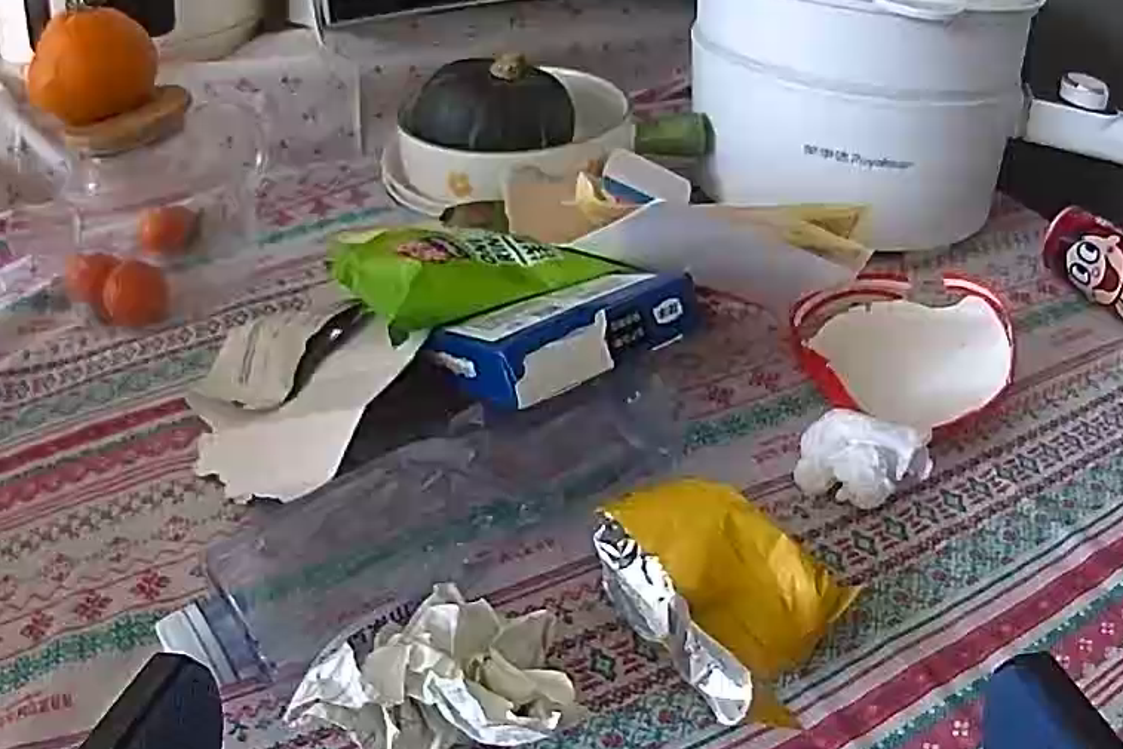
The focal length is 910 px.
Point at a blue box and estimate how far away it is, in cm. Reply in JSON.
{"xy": [570, 334], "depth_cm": 34.3}
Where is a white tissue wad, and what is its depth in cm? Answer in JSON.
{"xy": [859, 459], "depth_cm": 37.6}
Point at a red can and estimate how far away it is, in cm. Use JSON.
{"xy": [1113, 266], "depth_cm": 49.6}
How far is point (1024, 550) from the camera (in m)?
0.367
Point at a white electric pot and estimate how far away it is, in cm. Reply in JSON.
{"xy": [859, 85], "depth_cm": 48.2}
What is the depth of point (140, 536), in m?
0.374
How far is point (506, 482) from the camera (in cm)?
34.2
